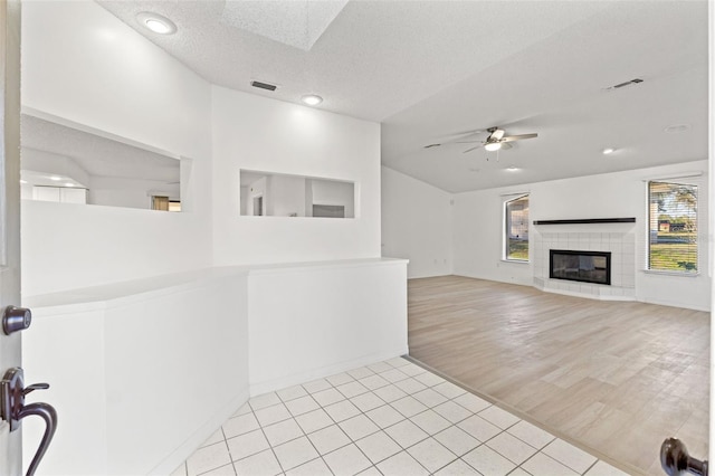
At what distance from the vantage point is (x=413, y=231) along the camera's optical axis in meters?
8.23

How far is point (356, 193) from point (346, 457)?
2427 mm

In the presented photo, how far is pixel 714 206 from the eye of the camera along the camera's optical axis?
1.62 feet

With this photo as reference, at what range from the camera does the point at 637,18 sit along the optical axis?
1982 mm

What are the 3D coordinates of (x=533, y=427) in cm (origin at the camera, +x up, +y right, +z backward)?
(-126, 117, -201)

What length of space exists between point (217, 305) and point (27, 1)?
1740 mm

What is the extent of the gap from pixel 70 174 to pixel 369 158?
8.79 feet

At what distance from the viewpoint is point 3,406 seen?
1.81ft

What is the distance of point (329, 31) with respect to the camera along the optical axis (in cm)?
198

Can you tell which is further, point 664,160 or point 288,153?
point 664,160

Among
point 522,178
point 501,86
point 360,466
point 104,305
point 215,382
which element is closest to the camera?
point 104,305

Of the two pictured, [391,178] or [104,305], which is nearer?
[104,305]

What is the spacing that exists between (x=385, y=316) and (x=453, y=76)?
233 cm

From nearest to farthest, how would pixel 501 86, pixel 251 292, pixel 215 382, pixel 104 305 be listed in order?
pixel 104 305 < pixel 215 382 < pixel 251 292 < pixel 501 86

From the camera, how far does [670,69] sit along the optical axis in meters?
2.74

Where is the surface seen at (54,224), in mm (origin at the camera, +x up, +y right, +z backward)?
(68, -1484, -1475)

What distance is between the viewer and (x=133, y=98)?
1.90 metres

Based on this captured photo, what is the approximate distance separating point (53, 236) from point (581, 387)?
3.75 metres

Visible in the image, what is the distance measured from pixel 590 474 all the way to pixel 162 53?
12.1 ft

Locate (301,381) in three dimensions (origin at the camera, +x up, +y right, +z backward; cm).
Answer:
(-125, -49, -262)

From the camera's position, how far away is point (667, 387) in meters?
2.52

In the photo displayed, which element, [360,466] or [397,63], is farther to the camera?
[397,63]

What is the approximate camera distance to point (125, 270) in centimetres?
183
